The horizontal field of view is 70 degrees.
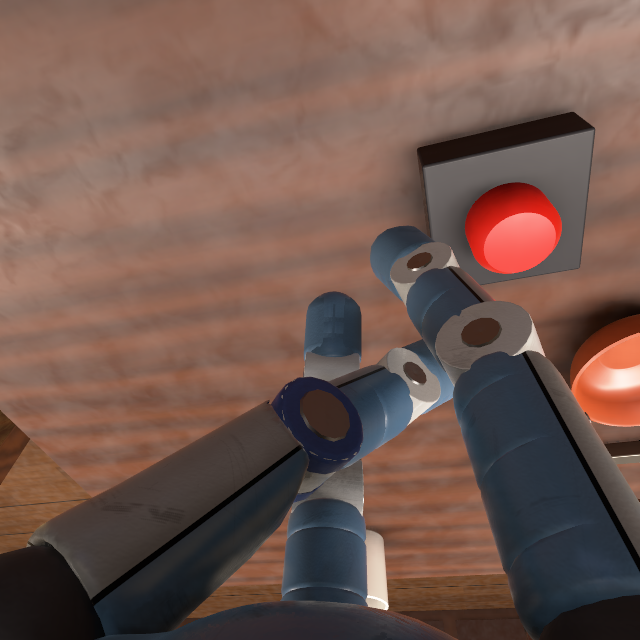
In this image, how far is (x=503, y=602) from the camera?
263.1 cm

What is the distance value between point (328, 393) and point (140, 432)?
51.5 centimetres

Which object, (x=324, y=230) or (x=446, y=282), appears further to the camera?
(x=324, y=230)

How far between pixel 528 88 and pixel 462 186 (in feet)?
0.238

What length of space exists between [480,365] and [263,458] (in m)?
0.039

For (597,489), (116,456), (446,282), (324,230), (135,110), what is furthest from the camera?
(116,456)

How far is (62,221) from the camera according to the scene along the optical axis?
0.366 m

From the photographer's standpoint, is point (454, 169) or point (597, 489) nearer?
point (597, 489)

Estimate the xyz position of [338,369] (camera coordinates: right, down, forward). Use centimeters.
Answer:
(0.5, 1.4, 13.3)

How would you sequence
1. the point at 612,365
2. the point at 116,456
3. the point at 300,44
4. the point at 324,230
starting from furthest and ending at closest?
the point at 116,456 → the point at 612,365 → the point at 324,230 → the point at 300,44

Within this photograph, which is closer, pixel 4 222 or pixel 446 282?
pixel 446 282

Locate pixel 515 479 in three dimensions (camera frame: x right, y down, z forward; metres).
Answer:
(0.026, 0.021, 0.060)

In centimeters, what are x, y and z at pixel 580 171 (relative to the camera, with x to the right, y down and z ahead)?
(16.0, -9.1, 28.1)

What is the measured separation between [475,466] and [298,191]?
0.972ft

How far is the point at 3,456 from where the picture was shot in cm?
80.8

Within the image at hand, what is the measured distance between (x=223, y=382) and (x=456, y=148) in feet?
1.035

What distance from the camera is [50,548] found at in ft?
0.172

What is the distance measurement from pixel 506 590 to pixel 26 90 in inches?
118.94

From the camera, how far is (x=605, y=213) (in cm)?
33.6

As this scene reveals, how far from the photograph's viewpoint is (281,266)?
38.1 cm

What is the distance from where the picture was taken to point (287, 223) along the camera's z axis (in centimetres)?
35.6

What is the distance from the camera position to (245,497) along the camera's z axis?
0.064 metres

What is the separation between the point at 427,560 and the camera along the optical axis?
27.94 inches
